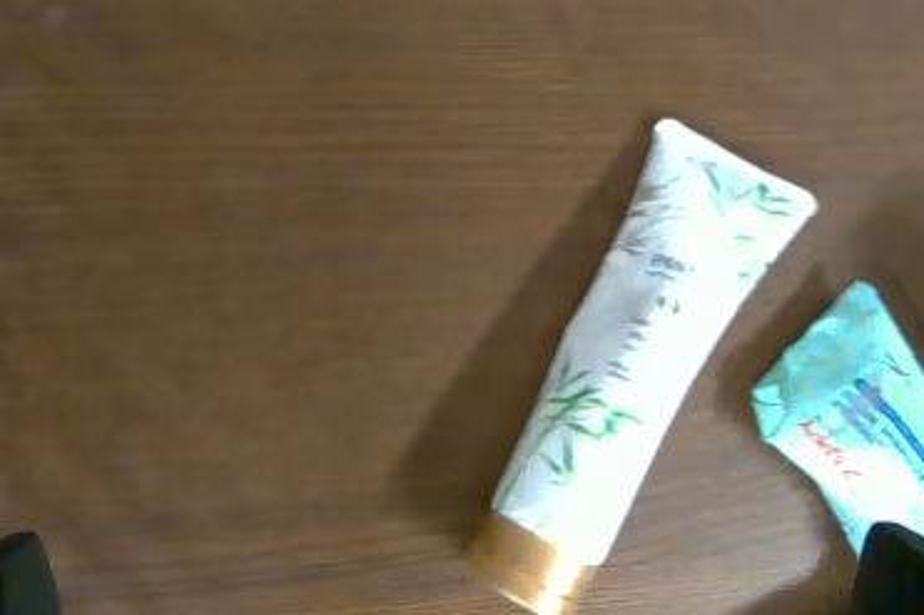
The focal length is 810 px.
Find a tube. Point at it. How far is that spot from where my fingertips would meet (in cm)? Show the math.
Where the fingertips would meet: pixel (453, 574), depth ≈ 9.5 cm
Tube: pixel (716, 215), depth ≈ 34.6 cm
Forward = object depth - fingertip depth = 34.6 - 9.5 = 25.1 cm
Right of the fingertips ≈ 11.0 cm
Down from the fingertips ≈ -6.5 cm
Straight-line distance = √(forward² + right² + down²) = √(25.1² + 11.0² + (-6.5)²) = 28.2 cm
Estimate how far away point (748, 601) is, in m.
0.364
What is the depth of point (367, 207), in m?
0.354
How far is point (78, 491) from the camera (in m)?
0.333
